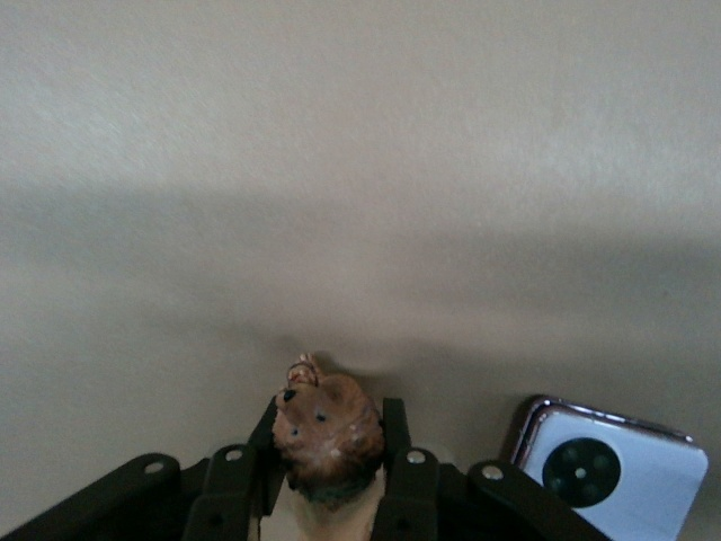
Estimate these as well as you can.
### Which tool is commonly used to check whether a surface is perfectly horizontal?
A spirit level

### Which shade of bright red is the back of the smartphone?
It is not red; it is pale silvery-white.

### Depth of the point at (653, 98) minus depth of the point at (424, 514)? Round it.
Seen from the camera, the point at (653, 98) lies further off than the point at (424, 514) by about 8 centimetres.

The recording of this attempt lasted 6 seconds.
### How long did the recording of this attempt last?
6 seconds

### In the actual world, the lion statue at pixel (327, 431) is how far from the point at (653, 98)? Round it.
Measured point to point, the lion statue at pixel (327, 431) and the point at (653, 98) are 17 centimetres apart.

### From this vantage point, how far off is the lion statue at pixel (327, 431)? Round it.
The range from the camera to the lion statue at pixel (327, 431) is 12 centimetres.

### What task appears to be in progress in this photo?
Grasping a small brown animal figurine.

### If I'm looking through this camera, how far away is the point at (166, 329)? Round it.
The range from the camera to the point at (166, 329) is 18 centimetres.

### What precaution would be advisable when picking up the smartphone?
Grip it gently and avoid dropping it.

